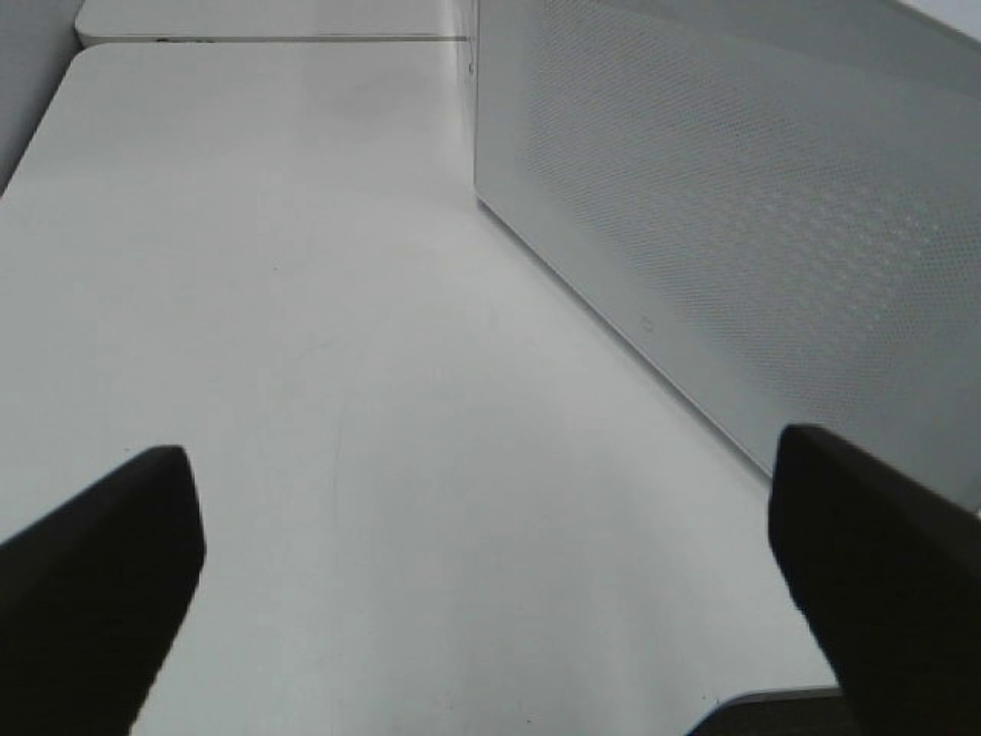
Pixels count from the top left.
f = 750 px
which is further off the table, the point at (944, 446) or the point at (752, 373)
The point at (944, 446).
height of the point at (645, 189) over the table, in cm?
11.7 cm.
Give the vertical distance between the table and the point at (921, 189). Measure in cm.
19.8 cm.
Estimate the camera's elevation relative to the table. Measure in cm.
36.2 cm.
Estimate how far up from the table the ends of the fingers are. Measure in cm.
25.0 cm.
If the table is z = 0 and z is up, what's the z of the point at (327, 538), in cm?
0.0 cm.
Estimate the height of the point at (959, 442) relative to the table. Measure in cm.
11.7 cm.
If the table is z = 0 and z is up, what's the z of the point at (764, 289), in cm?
11.5 cm.
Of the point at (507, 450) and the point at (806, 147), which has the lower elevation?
The point at (507, 450).
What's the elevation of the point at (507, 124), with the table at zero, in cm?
8.9 cm.
